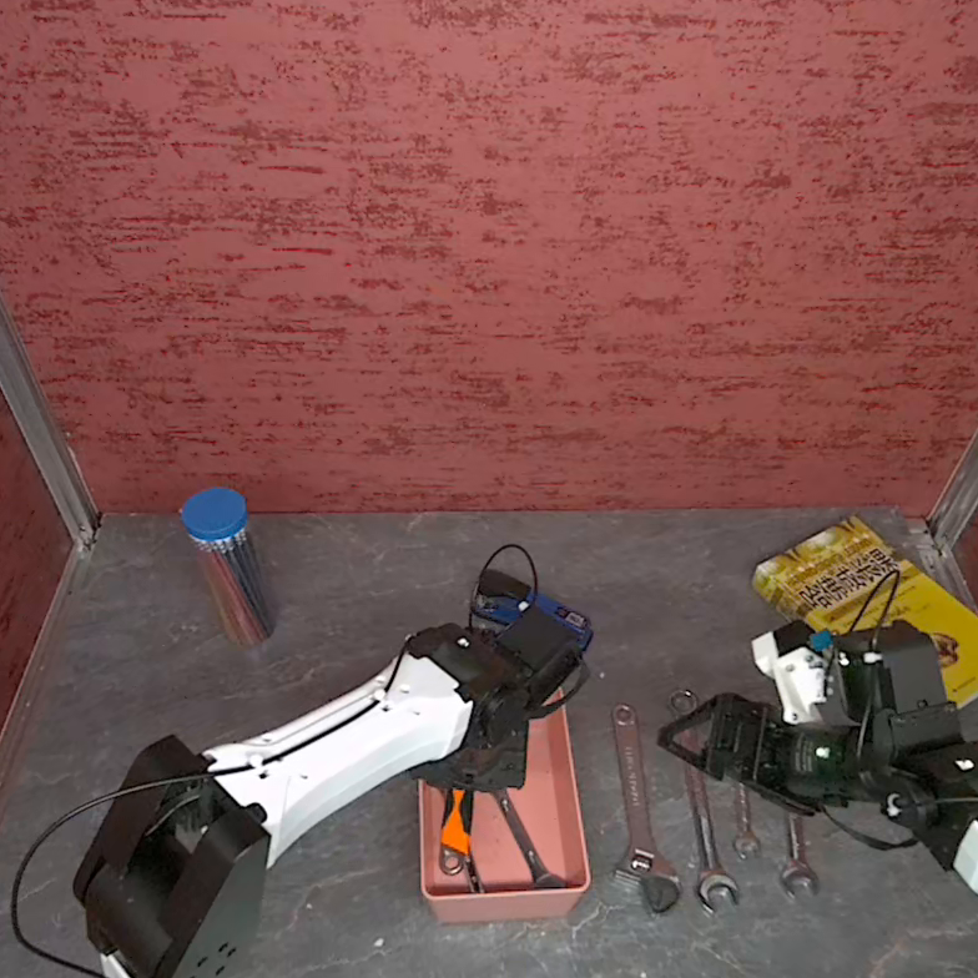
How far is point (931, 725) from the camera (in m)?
0.62
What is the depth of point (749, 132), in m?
0.87
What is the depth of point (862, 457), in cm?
118.7
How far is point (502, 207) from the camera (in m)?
0.93
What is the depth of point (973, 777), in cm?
55.9
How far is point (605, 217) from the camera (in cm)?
93.3
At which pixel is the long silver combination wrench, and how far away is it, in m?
(644, 855), 0.927 m
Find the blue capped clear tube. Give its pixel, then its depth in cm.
(215, 519), 95.4 cm
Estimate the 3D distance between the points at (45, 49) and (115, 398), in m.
0.40
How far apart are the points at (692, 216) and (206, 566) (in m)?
0.63
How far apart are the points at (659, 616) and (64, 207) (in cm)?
81.1
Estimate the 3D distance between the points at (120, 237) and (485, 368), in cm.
42.2
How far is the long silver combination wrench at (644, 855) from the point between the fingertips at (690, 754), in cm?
18.1
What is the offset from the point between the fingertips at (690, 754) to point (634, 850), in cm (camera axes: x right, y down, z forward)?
-2.6, 12.1, 13.2
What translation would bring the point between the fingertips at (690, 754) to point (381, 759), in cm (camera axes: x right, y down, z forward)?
-24.9, -3.5, -23.0
